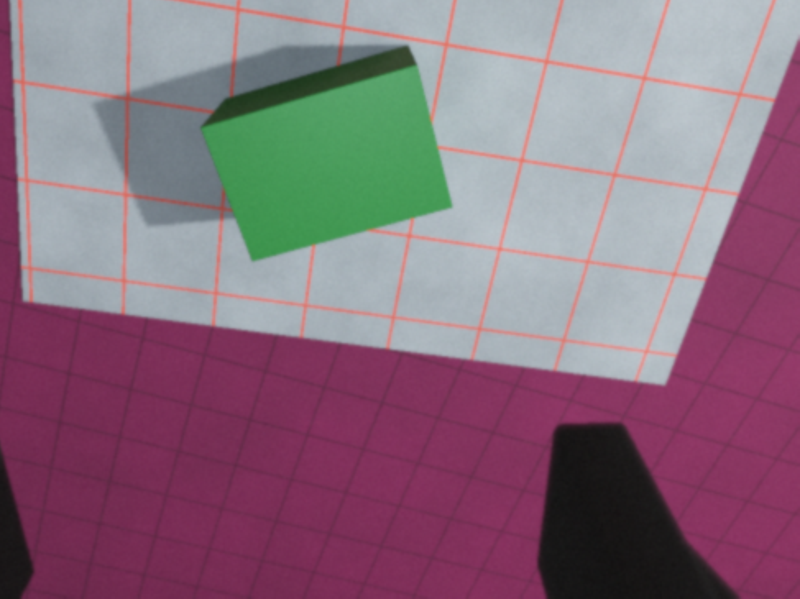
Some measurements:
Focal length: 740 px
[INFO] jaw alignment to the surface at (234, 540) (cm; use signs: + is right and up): (-6, -22)
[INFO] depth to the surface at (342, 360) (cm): 34
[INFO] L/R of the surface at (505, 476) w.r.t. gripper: right
